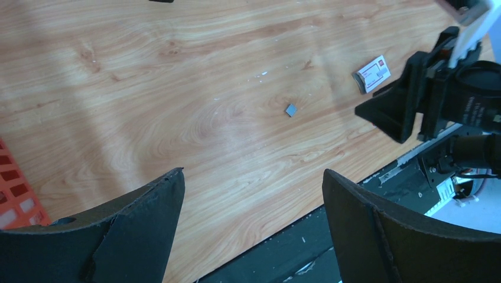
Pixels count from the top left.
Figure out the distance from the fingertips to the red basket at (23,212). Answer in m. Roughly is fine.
0.20 metres

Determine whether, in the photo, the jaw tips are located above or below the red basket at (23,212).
above

